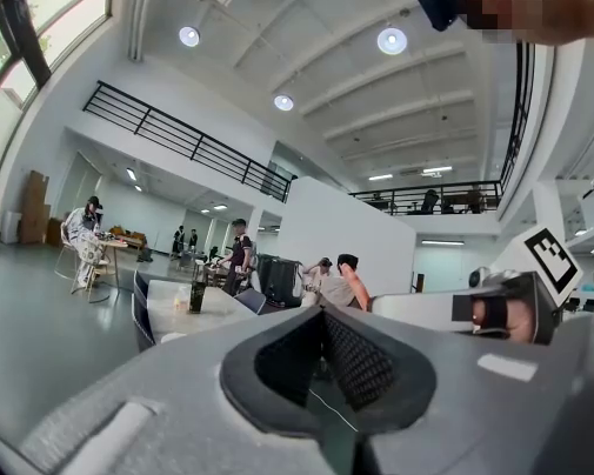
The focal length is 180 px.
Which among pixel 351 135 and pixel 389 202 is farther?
pixel 351 135

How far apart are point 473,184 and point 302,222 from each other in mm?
4643

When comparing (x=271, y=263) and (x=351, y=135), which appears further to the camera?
(x=351, y=135)

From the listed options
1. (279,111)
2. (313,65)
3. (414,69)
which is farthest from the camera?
(279,111)

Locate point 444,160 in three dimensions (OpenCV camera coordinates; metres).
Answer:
(5.734, -3.003, 5.170)

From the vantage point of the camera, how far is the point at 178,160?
3619 millimetres

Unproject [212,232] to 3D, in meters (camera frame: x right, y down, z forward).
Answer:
(-3.755, -0.195, 7.693)

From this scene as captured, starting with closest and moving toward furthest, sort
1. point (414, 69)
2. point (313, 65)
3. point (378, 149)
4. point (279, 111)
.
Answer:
point (414, 69) → point (313, 65) → point (279, 111) → point (378, 149)

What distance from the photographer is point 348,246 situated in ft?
11.491

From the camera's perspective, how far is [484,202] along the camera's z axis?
2.931 m

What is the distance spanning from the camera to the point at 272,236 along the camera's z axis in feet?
25.437

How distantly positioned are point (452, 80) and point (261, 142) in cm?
584.0

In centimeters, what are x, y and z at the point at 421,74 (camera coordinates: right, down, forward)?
(309.9, -424.1, 280.2)

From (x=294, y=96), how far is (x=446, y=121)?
503.5cm

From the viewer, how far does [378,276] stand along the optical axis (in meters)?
2.922

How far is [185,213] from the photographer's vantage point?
719.0 cm

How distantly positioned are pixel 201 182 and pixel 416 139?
22.522 feet

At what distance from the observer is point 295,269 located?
4.060 metres

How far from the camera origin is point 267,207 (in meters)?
5.313

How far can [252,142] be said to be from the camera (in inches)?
193.94

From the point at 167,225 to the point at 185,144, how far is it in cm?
444.4

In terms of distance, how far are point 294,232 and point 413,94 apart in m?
5.306

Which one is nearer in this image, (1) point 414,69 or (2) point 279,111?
(1) point 414,69
